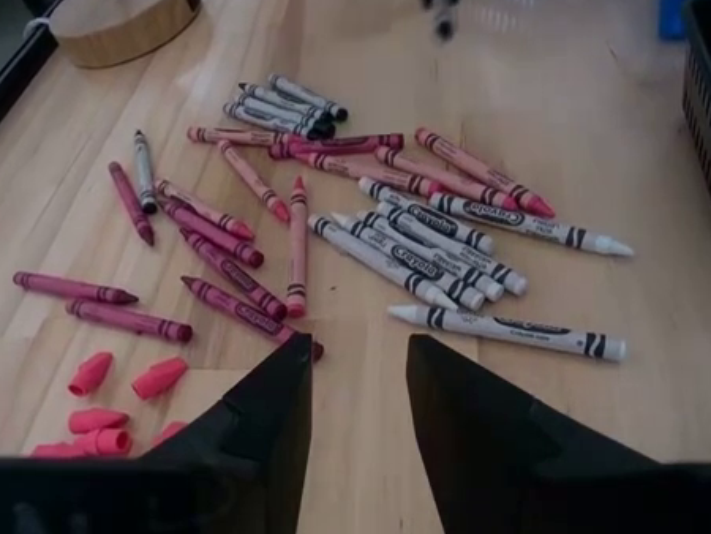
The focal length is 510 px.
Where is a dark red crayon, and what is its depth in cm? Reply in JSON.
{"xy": [116, 316], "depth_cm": 26.2}
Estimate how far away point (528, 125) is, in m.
0.279
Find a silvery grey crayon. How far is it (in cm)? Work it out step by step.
Location: (593, 345)
Edges: (389, 311), (625, 350)
Apparent size = √((625 − 389)² + (350 − 311)²) = 239 px
Real size ≈ 9.2 cm
Distance from the camera = focal length × real size ÷ apparent size = 510 × 9.2 ÷ 239 = 19.6 cm
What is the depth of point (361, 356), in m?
0.222
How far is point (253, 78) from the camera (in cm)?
38.1
